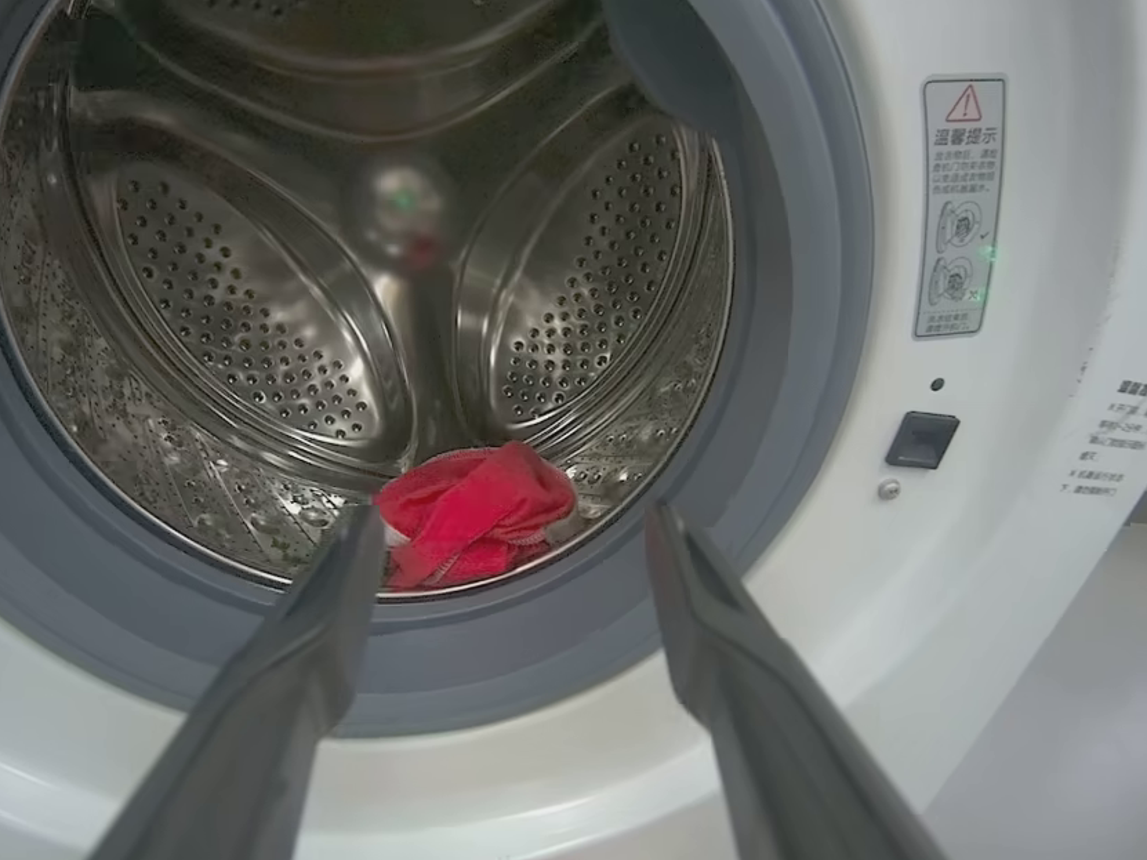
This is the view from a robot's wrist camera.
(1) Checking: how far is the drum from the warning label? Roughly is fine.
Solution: 18 inches
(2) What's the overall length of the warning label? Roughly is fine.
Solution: 3 inches
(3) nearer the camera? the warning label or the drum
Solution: the warning label
